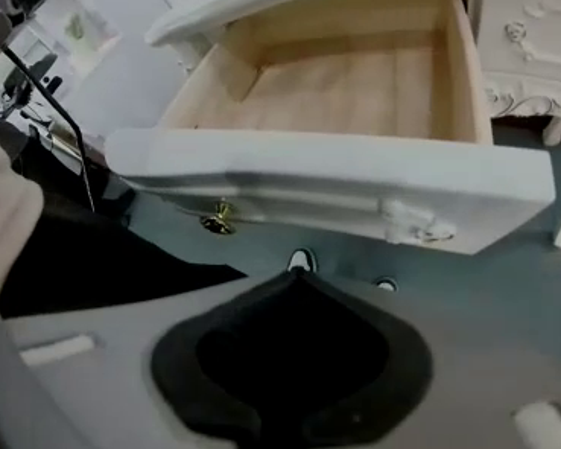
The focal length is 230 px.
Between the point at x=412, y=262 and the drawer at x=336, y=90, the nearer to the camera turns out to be the drawer at x=336, y=90.
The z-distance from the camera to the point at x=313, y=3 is 214 millimeters.
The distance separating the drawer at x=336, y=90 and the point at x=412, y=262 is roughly 706 millimeters.
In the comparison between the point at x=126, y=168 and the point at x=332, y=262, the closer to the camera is the point at x=126, y=168.
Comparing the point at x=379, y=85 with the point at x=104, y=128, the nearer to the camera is the point at x=379, y=85.
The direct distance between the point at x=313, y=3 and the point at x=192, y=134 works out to 253 millimeters.
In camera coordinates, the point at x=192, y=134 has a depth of 171 millimeters.
